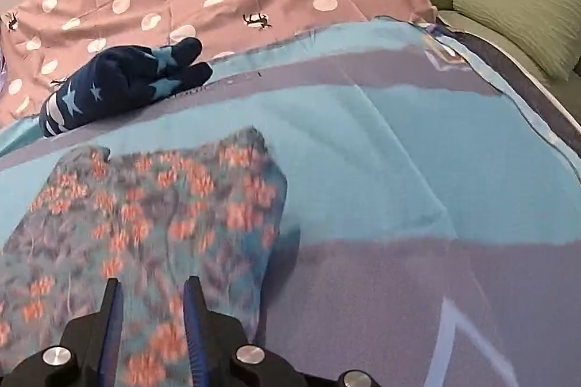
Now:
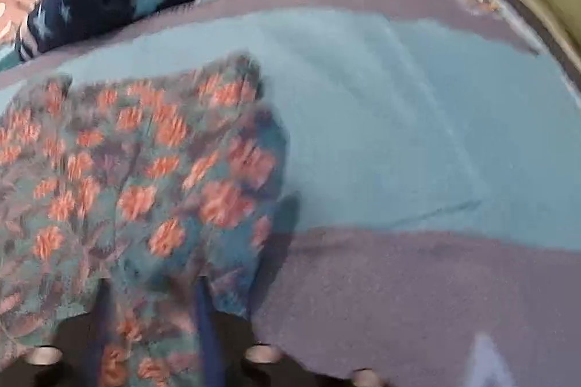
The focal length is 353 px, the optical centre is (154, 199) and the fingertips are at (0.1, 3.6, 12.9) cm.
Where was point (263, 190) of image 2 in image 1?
[269, 209]
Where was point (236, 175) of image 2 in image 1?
[249, 199]
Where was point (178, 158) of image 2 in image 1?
[209, 201]
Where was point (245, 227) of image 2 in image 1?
[257, 231]
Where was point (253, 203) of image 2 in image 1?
[261, 215]
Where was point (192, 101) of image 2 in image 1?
[215, 165]
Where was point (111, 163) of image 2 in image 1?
[158, 208]
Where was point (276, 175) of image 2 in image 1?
[278, 200]
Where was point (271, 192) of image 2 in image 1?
[275, 211]
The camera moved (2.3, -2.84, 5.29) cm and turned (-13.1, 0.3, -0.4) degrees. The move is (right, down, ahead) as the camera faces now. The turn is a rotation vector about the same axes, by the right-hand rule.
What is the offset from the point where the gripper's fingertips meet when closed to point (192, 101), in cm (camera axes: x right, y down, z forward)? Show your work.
Same point in image 1: (215, 165)
Lens distortion: small
Corrected for the turn = (215, 165) rotated by (13.1, -0.3, 0.4) degrees = (217, 81)
Disparity in x = 217 − 192 = 25 px
Pixels from centre = 217 − 154 = 63 px
Depth = (focal length × move right − pixels from centre × move ahead) / disparity = (353 × 2.3 − 63 × 5.29) / 25 = (811.9 − 333.27) / 25 = 478.63 / 25 = 19.1 cm
Right of the camera ≈ 2.1 cm
Down from the camera ≈ -5.5 cm
From the fingertips = (right, down, depth) − fingertips = (2.1, -5.5, 19.1) − (0.1, 3.6, 12.9) = (2.0, -9.1, 6.2) cm
Between the fingers? no
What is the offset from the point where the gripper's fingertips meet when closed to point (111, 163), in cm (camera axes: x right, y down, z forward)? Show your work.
Same point in image 1: (158, 208)
Lens distortion: small
Corrected for the turn = (158, 208) rotated by (13.1, -0.3, 0.4) degrees = (156, 126)
Disparity in x = 156 − 111 = 45 px
Pixels from centre = 156 − 154 = 2 px
Depth = (focal length × move right − pixels from centre × move ahead) / disparity = (353 × 2.3 − 2 × 5.29) / 45 = (811.9 − 10.58) / 45 = 801.32 / 45 = 17.8 cm
Right of the camera = (x − centre x) × depth / focal length = (111 − 154) × 17.8 / 353 = -2.2 cm
Down from the camera = (y − centre y) × depth / focal length = (163 − 199) × 17.8 / 353 = -1.8 cm
From the fingertips = (right, down, depth) − fingertips = (-2.2, -1.8, 17.8) − (0.1, 3.6, 12.9) = (-2.3, -5.4, 4.9) cm
Between the fingers? no
